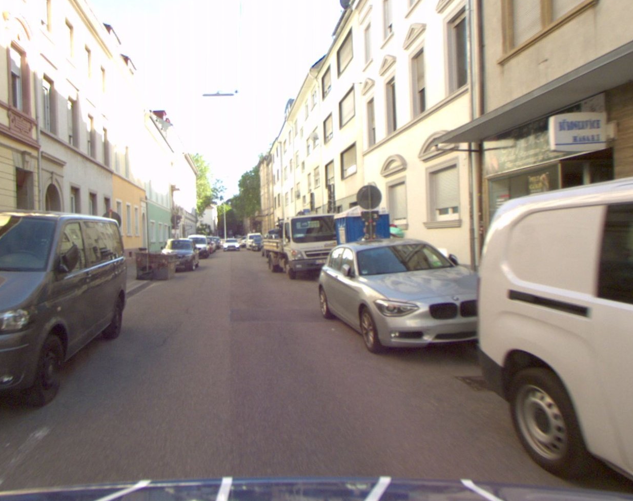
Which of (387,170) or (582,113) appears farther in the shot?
(387,170)

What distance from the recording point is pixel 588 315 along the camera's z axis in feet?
9.30

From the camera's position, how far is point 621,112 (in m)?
8.06

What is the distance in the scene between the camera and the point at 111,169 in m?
21.4

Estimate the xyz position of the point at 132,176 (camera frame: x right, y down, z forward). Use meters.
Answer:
(-11.09, -4.38, 26.08)

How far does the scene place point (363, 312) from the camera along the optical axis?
621cm

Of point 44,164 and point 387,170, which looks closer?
point 44,164

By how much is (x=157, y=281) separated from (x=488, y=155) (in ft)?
39.3

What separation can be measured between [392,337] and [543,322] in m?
2.79

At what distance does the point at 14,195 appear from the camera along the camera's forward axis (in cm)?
1124

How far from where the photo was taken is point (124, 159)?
24327 millimetres

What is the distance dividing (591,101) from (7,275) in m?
8.85

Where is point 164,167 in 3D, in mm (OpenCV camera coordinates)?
(-13982, -7477, 40236)

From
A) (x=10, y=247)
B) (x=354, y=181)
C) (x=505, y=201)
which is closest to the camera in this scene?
(x=10, y=247)

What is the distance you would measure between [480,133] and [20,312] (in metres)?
9.51

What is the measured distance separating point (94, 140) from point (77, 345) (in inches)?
653

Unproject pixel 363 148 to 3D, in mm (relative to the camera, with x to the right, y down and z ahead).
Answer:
(1835, -4629, 21923)

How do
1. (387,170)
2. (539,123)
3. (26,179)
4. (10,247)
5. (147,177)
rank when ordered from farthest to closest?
(147,177) > (387,170) > (26,179) > (539,123) > (10,247)

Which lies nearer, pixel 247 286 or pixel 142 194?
pixel 247 286

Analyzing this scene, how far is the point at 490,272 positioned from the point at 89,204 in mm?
17863

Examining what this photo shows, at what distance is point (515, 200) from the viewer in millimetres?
12151

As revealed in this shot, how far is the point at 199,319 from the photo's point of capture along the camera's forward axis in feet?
31.0

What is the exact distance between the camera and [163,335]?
25.7 ft
